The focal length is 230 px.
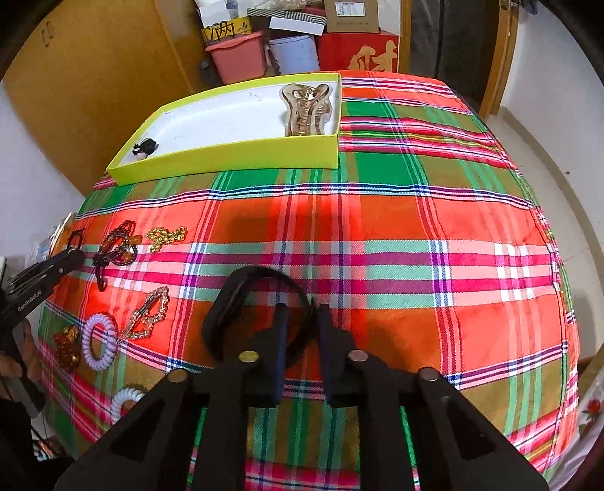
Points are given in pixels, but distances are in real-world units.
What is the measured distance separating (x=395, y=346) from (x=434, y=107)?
11.28 inches

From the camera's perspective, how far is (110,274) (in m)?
0.164

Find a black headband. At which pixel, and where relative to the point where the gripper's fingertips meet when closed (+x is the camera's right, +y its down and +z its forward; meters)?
(239, 300), offset (-0.036, -0.009, 0.000)

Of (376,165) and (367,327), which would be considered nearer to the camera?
(367,327)

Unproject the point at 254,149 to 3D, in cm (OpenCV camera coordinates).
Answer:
(-3.6, -8.3, 17.0)

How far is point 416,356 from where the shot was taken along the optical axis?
107 mm

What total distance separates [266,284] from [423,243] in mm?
104

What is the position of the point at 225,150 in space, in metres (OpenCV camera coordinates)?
(-0.061, -0.085, 0.172)

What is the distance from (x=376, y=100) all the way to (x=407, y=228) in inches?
7.70

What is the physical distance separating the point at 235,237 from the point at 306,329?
0.264 ft

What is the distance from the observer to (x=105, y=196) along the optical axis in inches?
8.99

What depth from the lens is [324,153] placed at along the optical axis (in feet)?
0.544

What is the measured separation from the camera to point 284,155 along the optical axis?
0.566 feet

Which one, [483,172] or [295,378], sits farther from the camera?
[483,172]

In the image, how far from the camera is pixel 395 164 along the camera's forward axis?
0.569 ft

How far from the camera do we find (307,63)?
0.734 m

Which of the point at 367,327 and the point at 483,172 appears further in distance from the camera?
the point at 483,172

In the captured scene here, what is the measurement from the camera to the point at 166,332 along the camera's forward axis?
132 millimetres
